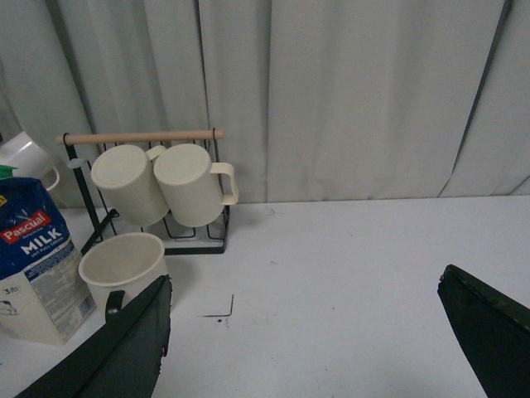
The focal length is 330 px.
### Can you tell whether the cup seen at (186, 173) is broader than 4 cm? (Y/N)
Y

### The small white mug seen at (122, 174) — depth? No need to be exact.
approximately 42 cm

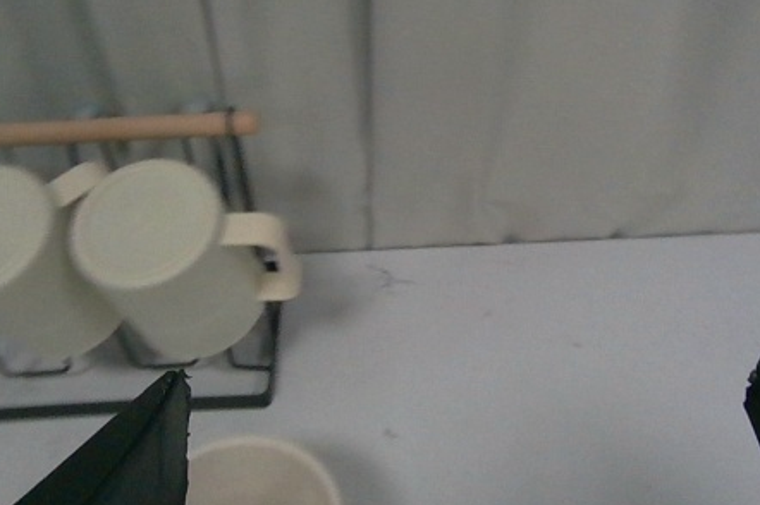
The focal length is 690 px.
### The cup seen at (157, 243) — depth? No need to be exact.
approximately 33 cm

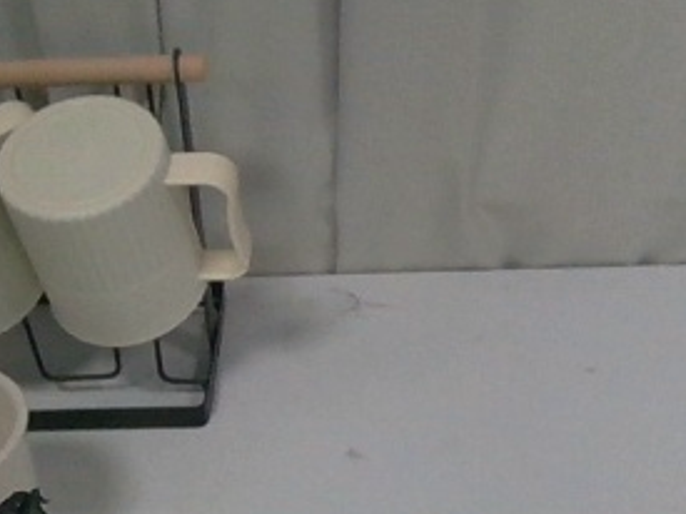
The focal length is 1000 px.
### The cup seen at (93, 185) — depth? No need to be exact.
approximately 42 cm

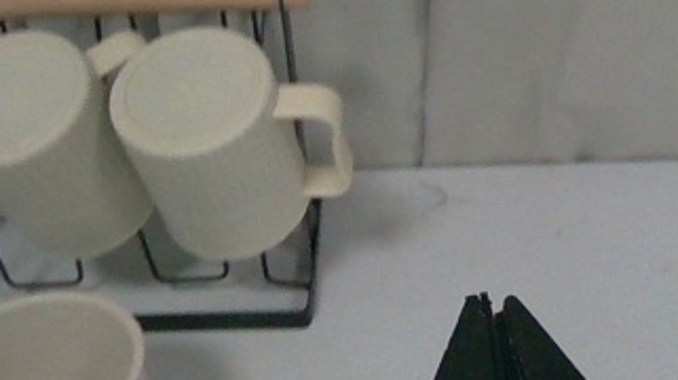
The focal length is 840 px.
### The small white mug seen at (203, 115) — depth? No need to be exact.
approximately 37 cm

